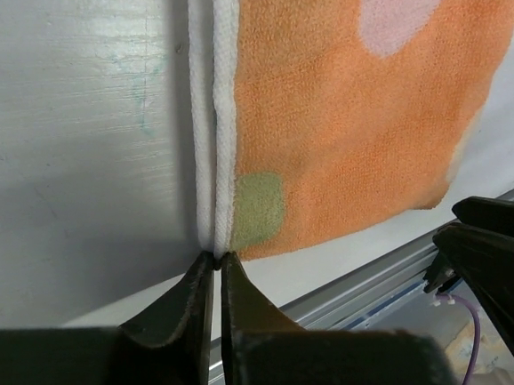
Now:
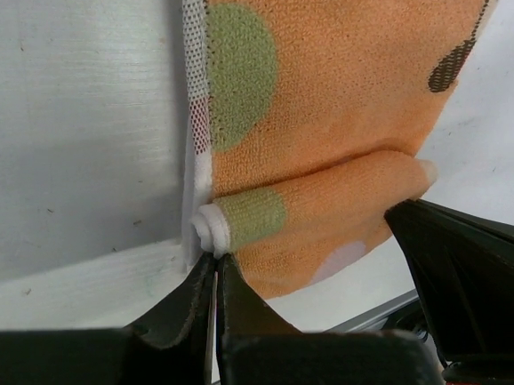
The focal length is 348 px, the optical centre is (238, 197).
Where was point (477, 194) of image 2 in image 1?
out of view
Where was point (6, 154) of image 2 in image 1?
out of view
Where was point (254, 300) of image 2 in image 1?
on the gripper
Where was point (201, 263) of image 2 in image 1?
on the gripper
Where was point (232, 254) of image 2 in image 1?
on the gripper
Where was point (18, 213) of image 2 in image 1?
out of view
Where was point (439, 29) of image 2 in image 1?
out of view
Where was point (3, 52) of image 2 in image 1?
out of view
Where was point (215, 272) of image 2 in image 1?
on the gripper
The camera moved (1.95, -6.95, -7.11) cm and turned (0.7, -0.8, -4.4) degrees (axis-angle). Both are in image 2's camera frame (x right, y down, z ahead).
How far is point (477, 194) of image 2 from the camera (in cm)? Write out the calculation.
Same point in image 1: out of view, so can't triangulate
Estimated depth ≈ 31.0 cm
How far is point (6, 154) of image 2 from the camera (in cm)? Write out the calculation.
Same point in image 1: out of view, so can't triangulate
Estimated depth ≈ 10.3 cm
